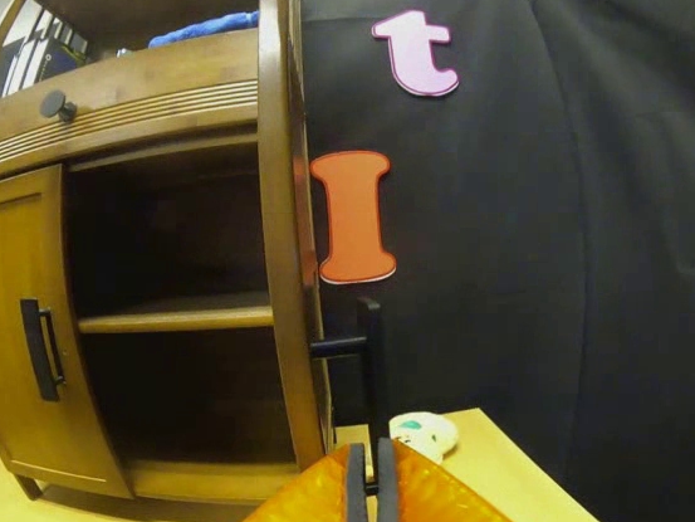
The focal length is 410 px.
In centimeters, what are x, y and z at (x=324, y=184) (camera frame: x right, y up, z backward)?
(-5.2, 20.0, -90.8)

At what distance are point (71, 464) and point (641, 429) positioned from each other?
3.823ft

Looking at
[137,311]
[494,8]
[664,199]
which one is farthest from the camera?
[494,8]

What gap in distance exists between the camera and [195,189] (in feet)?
2.628

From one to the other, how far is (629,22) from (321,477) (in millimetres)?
1206

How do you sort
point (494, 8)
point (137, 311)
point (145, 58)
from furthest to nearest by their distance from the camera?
1. point (494, 8)
2. point (137, 311)
3. point (145, 58)

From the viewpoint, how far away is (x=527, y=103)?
35.84 inches

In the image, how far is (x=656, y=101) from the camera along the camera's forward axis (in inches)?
26.00

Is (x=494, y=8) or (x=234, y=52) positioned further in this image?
(x=494, y=8)

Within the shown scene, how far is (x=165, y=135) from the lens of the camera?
1.380 feet

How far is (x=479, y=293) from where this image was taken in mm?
932

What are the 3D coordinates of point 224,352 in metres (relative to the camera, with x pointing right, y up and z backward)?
(-0.273, -0.228, -0.839)

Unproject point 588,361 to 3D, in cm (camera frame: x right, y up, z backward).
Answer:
(61.8, -28.9, -86.9)

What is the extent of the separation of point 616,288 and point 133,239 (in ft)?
3.669

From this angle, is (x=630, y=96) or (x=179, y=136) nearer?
(x=179, y=136)

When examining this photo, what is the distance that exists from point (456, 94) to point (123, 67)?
0.774 meters

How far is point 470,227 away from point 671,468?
0.851 m

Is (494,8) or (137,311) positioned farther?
(494,8)

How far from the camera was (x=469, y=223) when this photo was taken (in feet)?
3.028

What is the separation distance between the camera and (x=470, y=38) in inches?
35.75

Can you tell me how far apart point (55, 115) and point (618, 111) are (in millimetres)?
1140

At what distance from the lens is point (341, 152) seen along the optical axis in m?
0.906

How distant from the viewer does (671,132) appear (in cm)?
64.1
